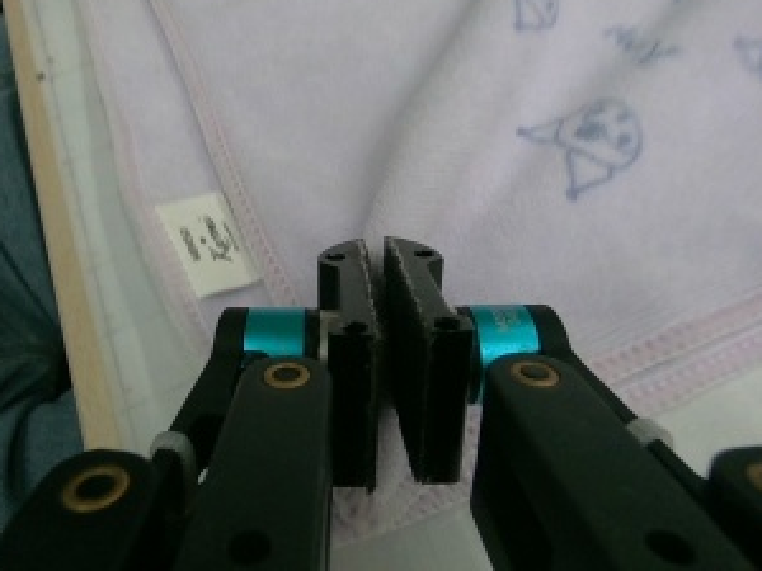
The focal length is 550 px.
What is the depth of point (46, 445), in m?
0.234
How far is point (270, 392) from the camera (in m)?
0.067
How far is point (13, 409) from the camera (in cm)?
25.8
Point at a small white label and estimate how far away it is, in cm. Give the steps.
Pixel: (209, 242)
Opposite edges: (179, 257), (234, 230)
Span in the image = sqrt((234 - 179)^2 + (257 - 230)^2) = 61 px
True span ≈ 1.6 cm
Depth = focal length * true span / span in the image = 550 * 1.6 / 61 = 14.4 cm
